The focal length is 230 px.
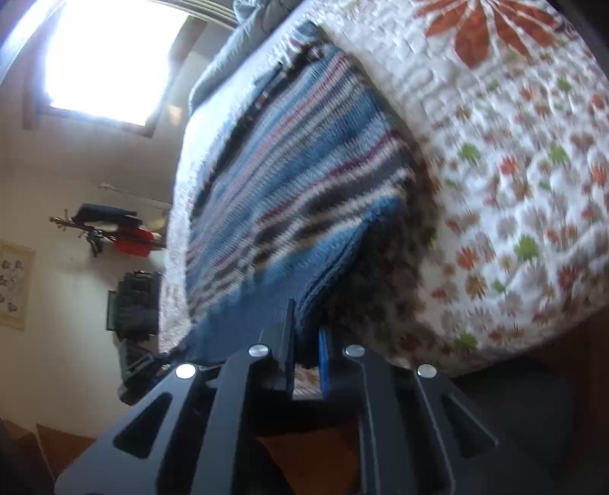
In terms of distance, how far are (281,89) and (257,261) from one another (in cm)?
24.2

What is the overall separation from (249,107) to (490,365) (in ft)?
1.442

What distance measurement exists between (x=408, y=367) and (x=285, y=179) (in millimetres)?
202

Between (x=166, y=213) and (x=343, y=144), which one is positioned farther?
(x=166, y=213)

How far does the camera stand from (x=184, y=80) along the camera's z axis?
1.466 m

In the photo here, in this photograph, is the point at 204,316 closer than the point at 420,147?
No

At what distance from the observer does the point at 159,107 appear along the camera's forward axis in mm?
1626

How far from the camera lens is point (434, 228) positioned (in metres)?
0.124

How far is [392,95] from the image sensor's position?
0.484 ft

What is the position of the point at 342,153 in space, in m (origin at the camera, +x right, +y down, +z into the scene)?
(0.030, -0.078, 0.178)

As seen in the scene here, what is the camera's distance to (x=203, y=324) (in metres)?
0.368

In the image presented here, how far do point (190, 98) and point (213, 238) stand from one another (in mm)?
1457

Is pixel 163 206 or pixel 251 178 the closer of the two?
pixel 251 178

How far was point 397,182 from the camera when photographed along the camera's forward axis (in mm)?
136

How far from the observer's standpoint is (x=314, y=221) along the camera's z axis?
0.641 feet

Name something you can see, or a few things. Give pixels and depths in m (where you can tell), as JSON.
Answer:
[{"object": "bright window", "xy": [110, 57]}, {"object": "coat rack", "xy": [107, 229], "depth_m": 1.652}]

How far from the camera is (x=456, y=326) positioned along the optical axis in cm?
10.2

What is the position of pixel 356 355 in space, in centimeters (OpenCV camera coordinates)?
(1.7, 3.5, 7.3)
